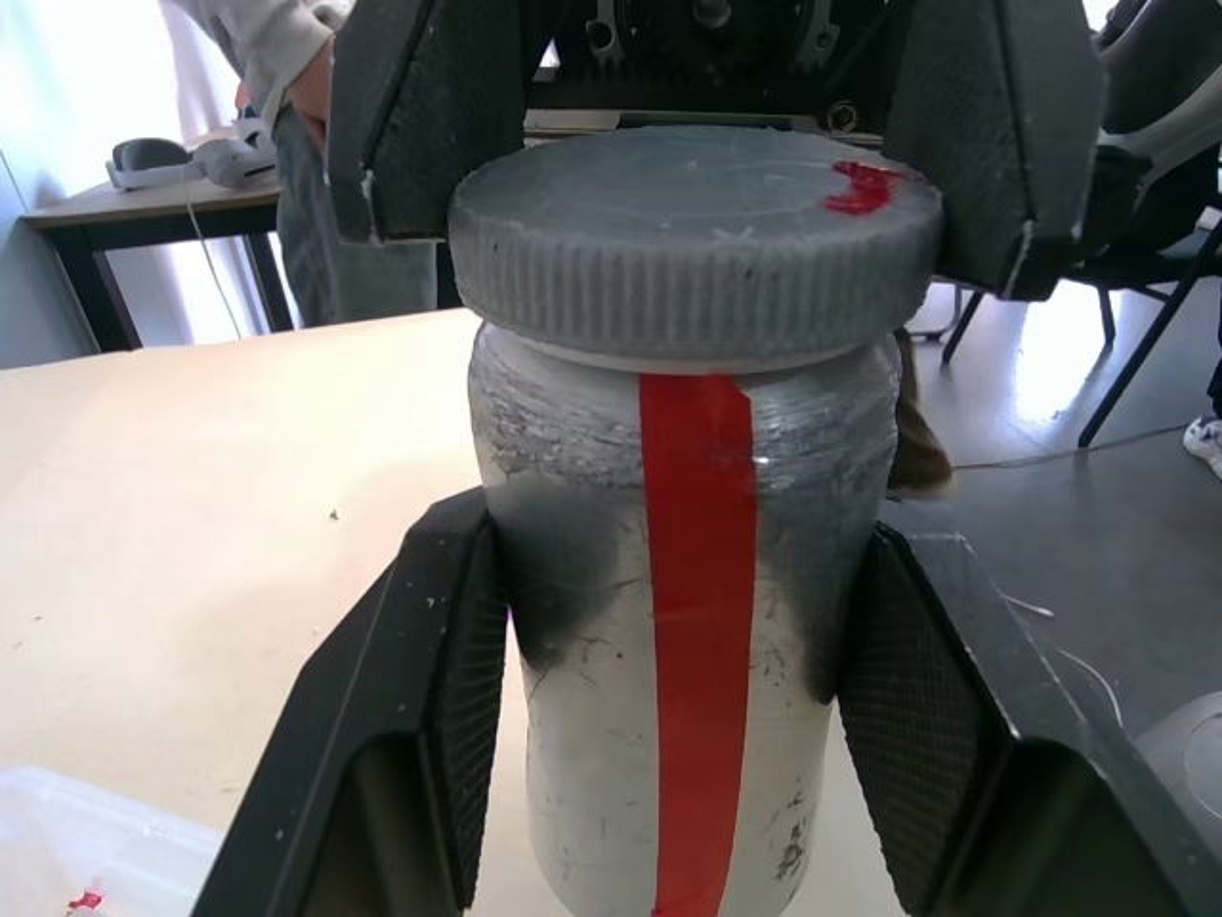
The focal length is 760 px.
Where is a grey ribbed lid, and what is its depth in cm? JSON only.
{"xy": [659, 243], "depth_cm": 5.7}
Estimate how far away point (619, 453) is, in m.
0.07
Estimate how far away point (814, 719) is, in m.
0.09
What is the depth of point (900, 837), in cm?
7.3
